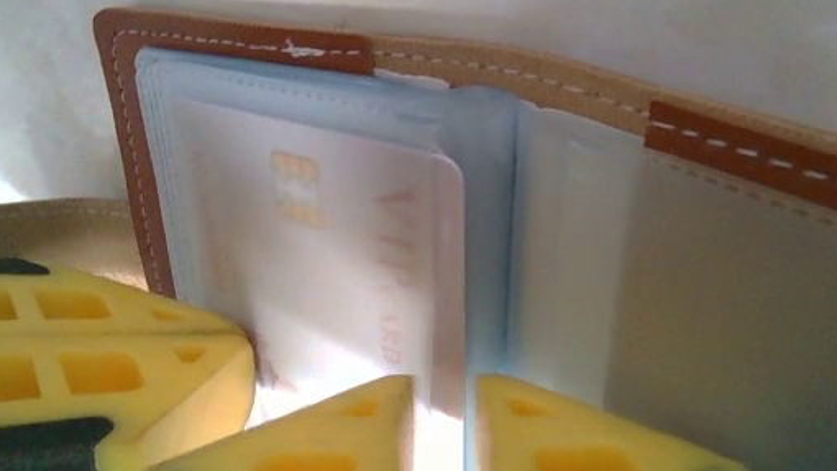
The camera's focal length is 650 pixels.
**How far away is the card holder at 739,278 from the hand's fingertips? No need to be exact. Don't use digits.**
Forty-six millimetres

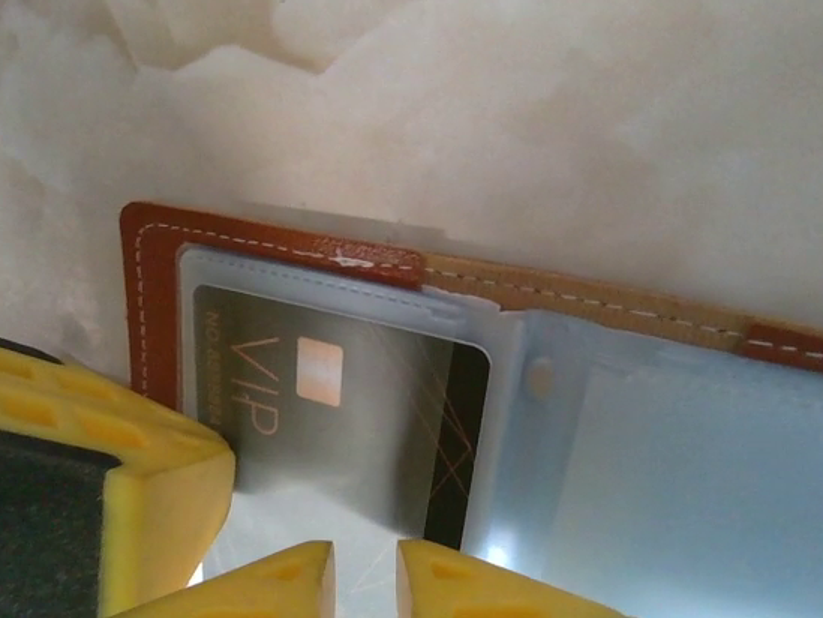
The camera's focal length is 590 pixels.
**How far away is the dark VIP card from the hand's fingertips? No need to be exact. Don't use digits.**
Twenty-six millimetres

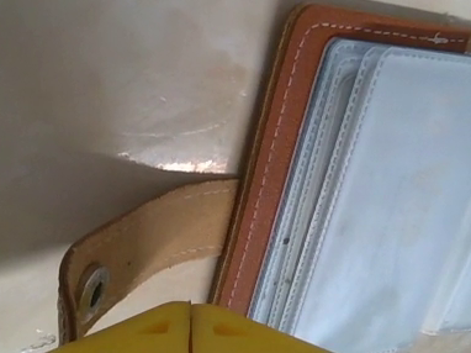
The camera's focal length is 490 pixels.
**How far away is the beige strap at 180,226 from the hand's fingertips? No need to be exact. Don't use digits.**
Twenty-five millimetres

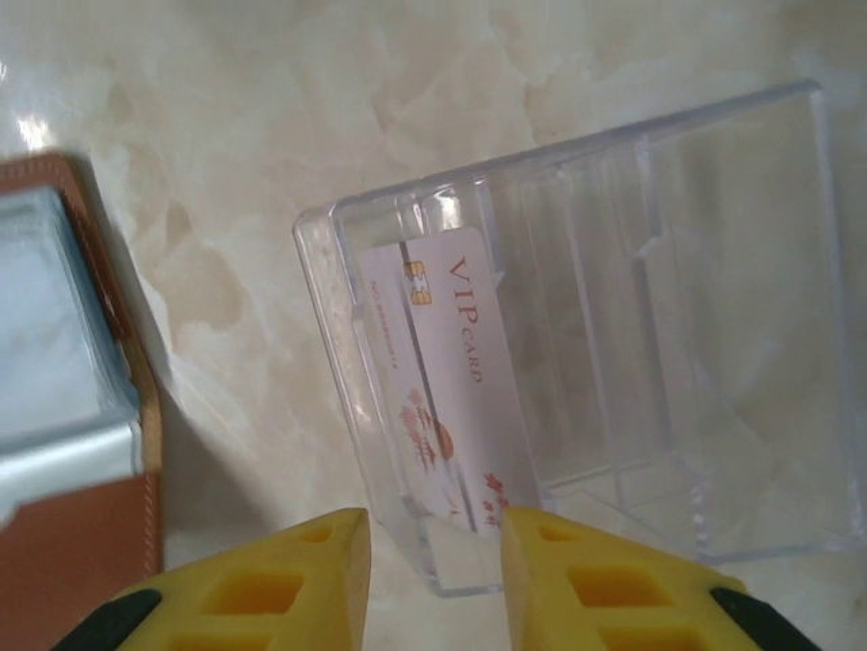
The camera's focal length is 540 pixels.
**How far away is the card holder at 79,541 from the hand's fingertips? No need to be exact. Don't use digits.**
One hundred nineteen millimetres

